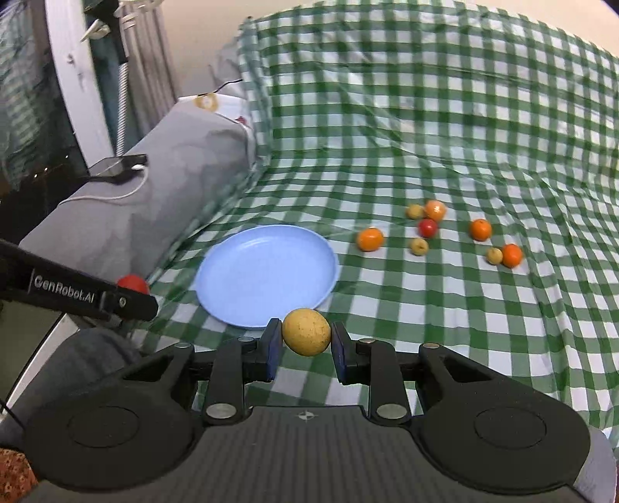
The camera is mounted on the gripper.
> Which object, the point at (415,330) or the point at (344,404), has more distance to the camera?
the point at (415,330)
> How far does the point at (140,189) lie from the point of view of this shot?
15.2 in
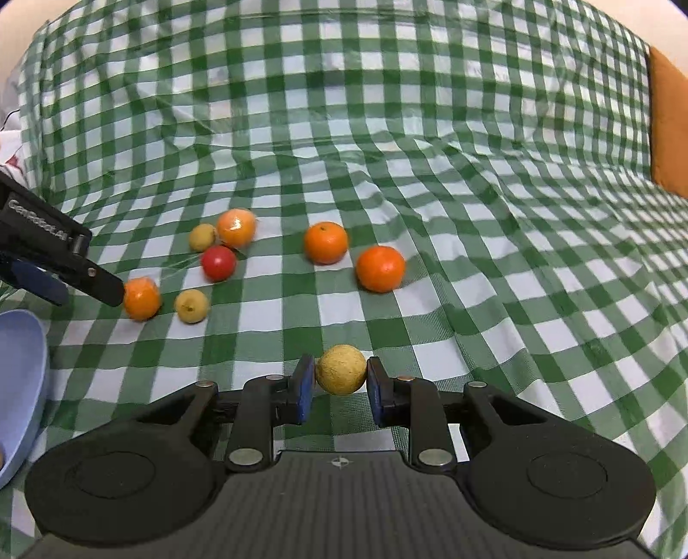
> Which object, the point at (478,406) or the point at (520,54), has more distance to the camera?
the point at (520,54)
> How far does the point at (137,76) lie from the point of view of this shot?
14.0 in
